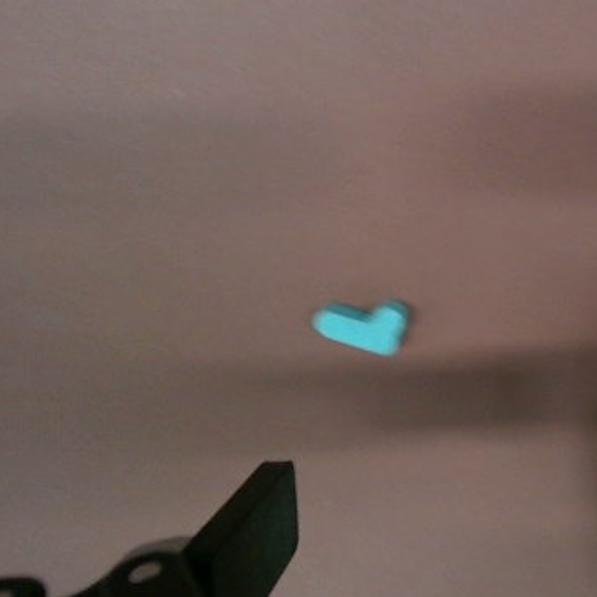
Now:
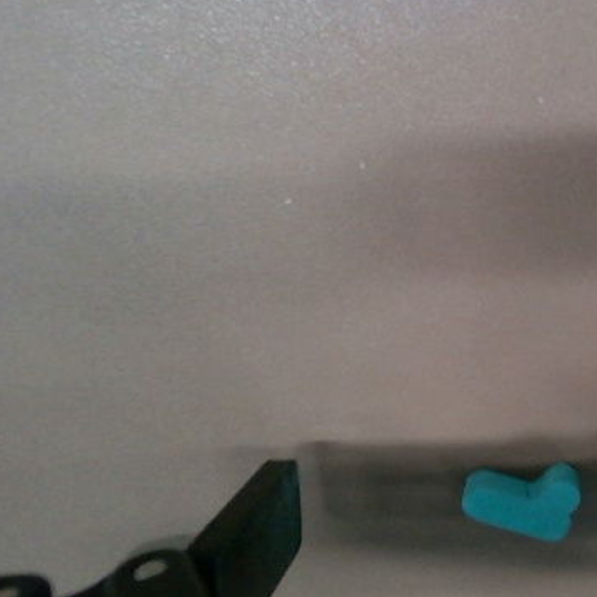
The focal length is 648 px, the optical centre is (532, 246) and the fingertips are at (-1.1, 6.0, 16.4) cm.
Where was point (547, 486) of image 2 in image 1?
[381, 314]
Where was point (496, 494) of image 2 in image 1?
[342, 319]
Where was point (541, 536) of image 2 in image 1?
[374, 350]
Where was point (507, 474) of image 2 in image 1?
[351, 306]
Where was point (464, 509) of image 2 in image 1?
[316, 327]
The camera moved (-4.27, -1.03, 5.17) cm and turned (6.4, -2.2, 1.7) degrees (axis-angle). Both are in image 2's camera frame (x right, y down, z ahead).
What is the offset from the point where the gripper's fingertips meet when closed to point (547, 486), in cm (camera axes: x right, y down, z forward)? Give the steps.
In image 1: (381, 314)
Lens distortion: small
With the camera's turn undone = (381, 314) rotated by (-6.4, 2.2, -1.7) degrees = (408, 392)
Shift in x = 408 - 547 = -139 px
Pixels from centre = 408 - 532 = -124 px
Depth = (focal length * move right - pixels from centre * move ahead) / shift = (648 * (-4.27) - (-124) * 5.17) / (-139) = (-2766.96 - (-641.08)) / (-139) = -2125.88 / (-139) = 15.3 cm
Right of the camera = (x - centre x) * depth / focal length = (547 - 532) * 15.3 / 648 = 0.4 cm
Down from the camera = (y - centre y) * depth / focal length = (486 - 246) * 15.3 / 648 = 5.7 cm
From the fingertips = (right, down, depth) - fingertips = (0.4, 5.7, 15.3) - (-1.1, 6.0, 16.4) = (1.5, -0.3, -1.1) cm
If I closed now, would that point be between the fingertips? yes
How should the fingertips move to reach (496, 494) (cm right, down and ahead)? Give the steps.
In image 1: (342, 319)
Lens distortion: small
With the camera's turn undone = (342, 319) rotated by (-6.4, 2.2, -1.7) degrees = (369, 398)
Shift in x = 369 - 496 = -127 px
Pixels from centre = 369 - 532 = -163 px
Depth = (focal length * move right - pixels from centre * move ahead) / shift = (648 * (-4.27) - (-163) * 5.17) / (-127) = (-2766.96 - (-842.71)) / (-127) = -1924.25 / (-127) = 15.2 cm
Right of the camera = (x - centre x) * depth / focal length = (496 - 532) * 15.2 / 648 = -0.8 cm
Down from the camera = (y - centre y) * depth / focal length = (494 - 246) * 15.2 / 648 = 5.8 cm
From the fingertips = (right, down, depth) - fingertips = (-0.8, 5.8, 15.2) - (-1.1, 6.0, 16.4) = (0.3, -0.2, -1.2) cm
If I closed now, would that point be between the fingertips? yes
